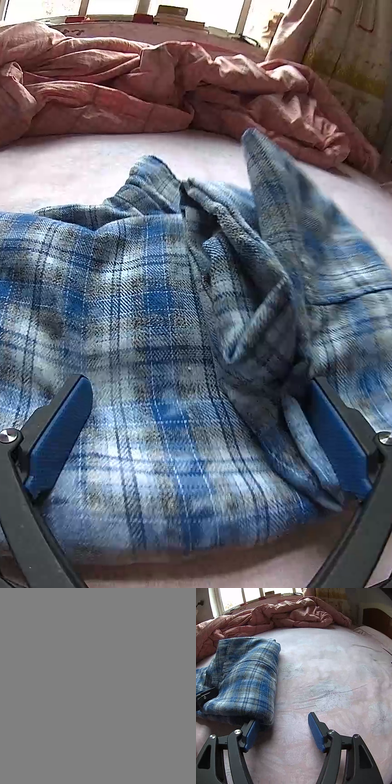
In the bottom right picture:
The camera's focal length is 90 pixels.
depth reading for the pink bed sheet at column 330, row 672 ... 8 inches
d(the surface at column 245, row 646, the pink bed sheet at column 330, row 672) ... 8 inches
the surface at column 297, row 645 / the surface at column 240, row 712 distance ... 12 inches
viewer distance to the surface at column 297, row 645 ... 12 inches
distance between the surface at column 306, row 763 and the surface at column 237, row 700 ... 5 inches
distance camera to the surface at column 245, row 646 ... 7 inches
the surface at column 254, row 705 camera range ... 4 inches
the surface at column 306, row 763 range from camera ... 3 inches
